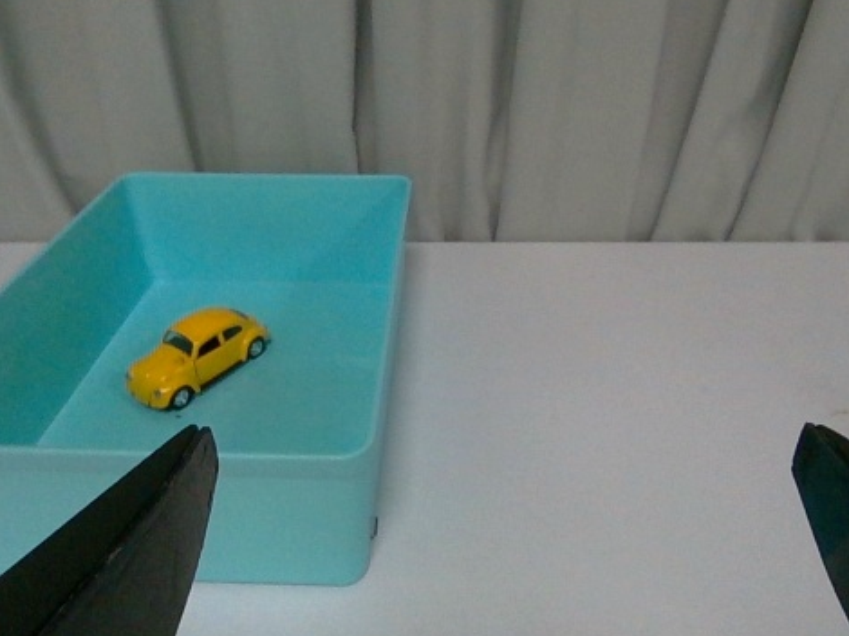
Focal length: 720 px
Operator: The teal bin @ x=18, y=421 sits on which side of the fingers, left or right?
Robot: left
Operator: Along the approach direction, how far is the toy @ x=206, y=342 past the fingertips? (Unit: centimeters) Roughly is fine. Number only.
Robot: 30
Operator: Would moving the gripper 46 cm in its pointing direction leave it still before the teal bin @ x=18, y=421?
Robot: No.
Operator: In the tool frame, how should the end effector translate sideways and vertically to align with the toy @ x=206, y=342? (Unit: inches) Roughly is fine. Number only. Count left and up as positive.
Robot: [6, -8]
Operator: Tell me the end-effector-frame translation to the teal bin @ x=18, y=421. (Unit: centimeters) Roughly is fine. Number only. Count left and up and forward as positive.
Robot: [26, -22, 25]
